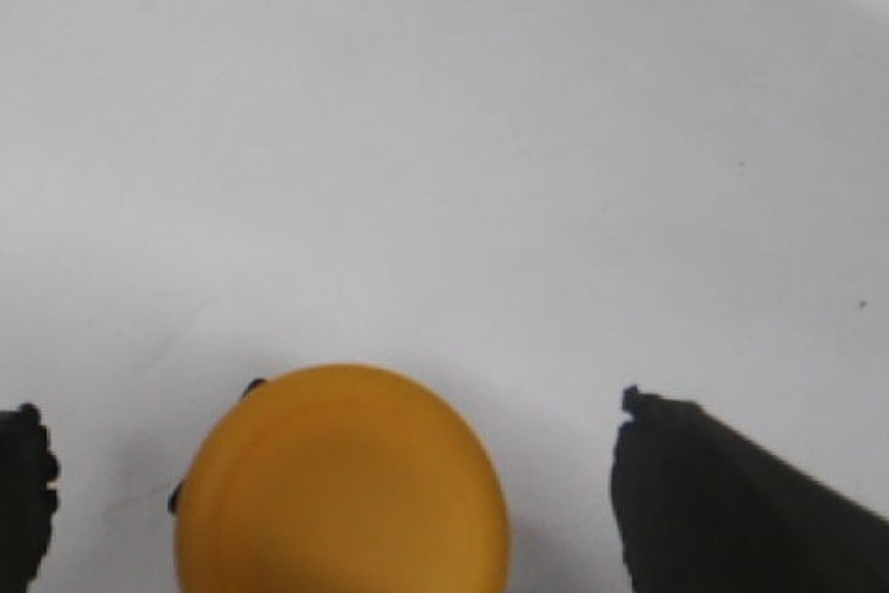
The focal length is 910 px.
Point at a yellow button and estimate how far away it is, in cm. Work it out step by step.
Position in the image: (343, 515)
Edge pixels: (176, 542), (507, 542)
Span in pixels = 507 - 176 = 331 px
Physical span ≈ 3.8 cm
Depth = focal length · physical span / span in pixels = 910 · 3.8 / 331 = 10.4 cm
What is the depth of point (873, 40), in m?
0.214
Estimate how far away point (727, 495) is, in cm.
8.9
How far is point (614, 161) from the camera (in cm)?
20.0
